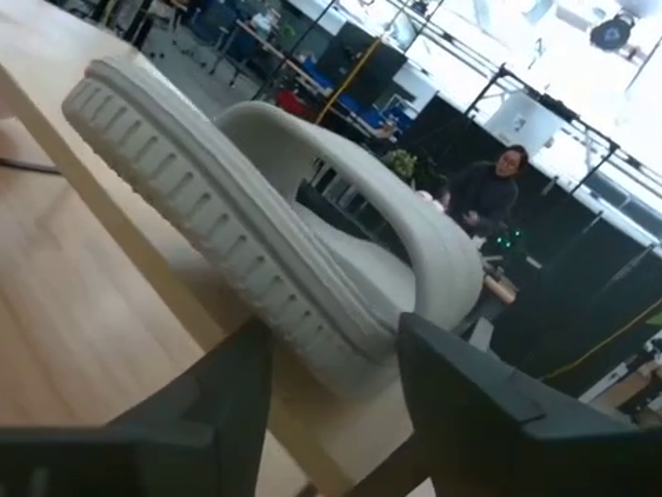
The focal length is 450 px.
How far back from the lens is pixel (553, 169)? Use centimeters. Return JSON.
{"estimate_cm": 342.0}
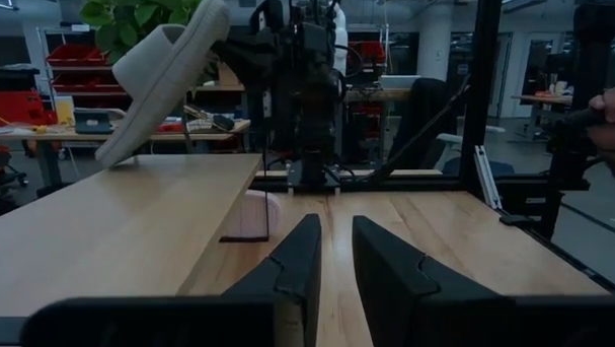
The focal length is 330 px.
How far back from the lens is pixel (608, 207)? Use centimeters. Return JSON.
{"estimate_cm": 315.4}
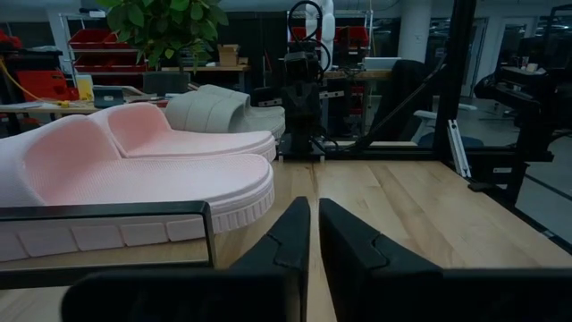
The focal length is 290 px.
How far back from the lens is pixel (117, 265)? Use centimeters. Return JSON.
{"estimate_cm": 15.4}
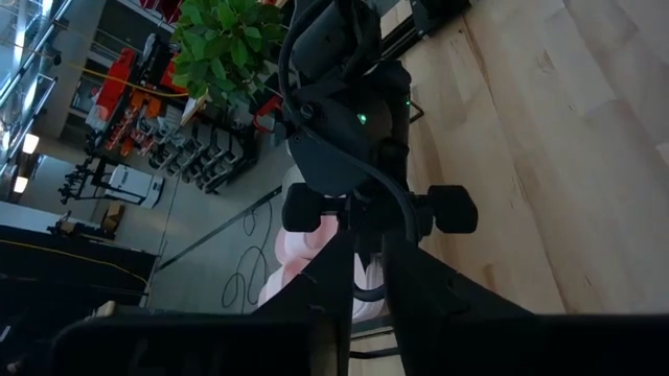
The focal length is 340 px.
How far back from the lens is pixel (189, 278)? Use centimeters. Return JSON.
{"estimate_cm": 330.3}
